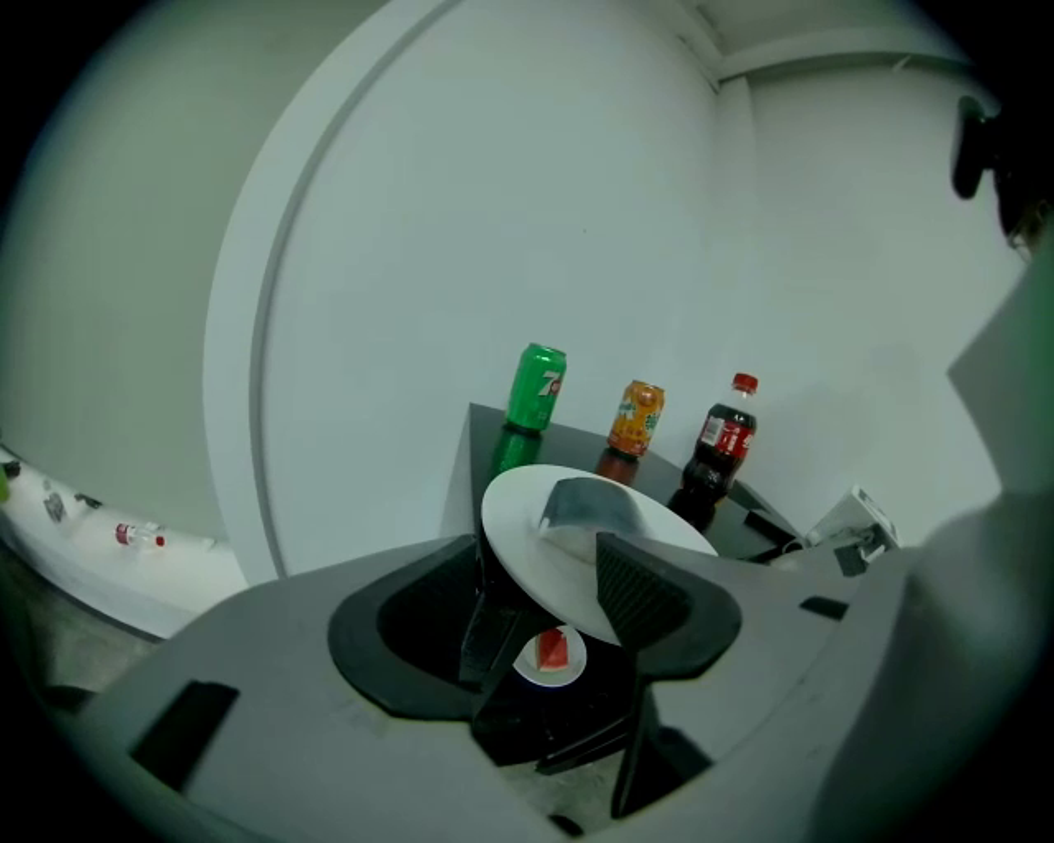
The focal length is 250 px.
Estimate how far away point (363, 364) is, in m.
0.332
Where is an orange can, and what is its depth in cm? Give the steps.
Location: (643, 399)
Edge pixels: (618, 412), (656, 425)
Span in the image = √((656 − 618)² + (425 − 412)²) = 40 px
True span ≈ 6.1 cm
Depth = focal length × true span / span in the image = 250 × 6.1 / 40 = 38.1 cm
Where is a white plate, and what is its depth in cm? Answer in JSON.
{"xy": [562, 583], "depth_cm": 9.4}
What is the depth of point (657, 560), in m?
0.064
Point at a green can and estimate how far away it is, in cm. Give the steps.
Location: (544, 367)
Edge pixels: (513, 382), (558, 394)
Span in the image = √((558 − 513)² + (394 − 382)²) = 47 px
True span ≈ 6.1 cm
Depth = focal length × true span / span in the image = 250 × 6.1 / 47 = 32.4 cm
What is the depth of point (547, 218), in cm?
38.3
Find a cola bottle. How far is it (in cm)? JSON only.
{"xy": [727, 437], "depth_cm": 23.5}
